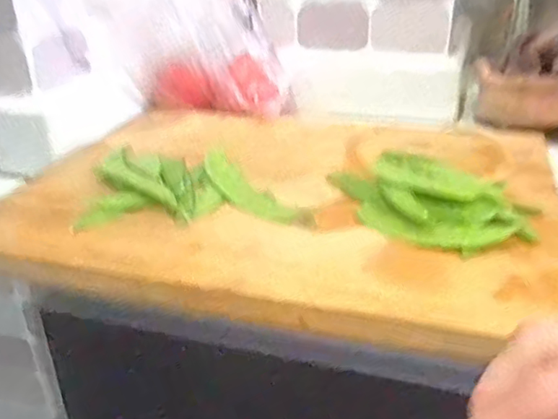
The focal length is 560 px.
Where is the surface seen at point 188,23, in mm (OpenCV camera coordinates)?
(-80, -163, 493)

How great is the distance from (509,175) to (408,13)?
213 millimetres

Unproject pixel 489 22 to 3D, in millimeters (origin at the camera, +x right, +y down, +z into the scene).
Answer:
(268, -239, 724)

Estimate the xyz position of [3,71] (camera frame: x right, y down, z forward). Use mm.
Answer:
(-214, -107, 437)

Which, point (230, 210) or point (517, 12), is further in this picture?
point (517, 12)

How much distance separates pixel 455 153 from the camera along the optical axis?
0.437 m

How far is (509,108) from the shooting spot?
51.3 cm

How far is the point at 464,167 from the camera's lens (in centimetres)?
42.3

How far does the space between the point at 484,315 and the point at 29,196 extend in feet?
0.986

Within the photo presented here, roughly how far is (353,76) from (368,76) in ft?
0.050

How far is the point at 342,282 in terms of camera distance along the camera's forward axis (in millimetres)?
289

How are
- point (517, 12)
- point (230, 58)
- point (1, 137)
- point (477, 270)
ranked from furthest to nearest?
point (517, 12)
point (230, 58)
point (1, 137)
point (477, 270)

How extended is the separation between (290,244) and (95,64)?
0.278m

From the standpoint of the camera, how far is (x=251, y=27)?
53.5 cm

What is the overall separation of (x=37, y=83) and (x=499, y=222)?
1.154 feet

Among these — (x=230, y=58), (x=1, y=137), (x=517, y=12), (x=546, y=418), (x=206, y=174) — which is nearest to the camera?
(x=546, y=418)

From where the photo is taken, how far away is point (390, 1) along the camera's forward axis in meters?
0.535

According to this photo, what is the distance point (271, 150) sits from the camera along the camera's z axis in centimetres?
44.7

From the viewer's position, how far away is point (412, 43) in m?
0.545

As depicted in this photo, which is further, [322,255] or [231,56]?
[231,56]

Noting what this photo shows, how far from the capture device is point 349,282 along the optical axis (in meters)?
0.289

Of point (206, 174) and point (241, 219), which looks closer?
point (241, 219)

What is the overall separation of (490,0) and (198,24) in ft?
1.352
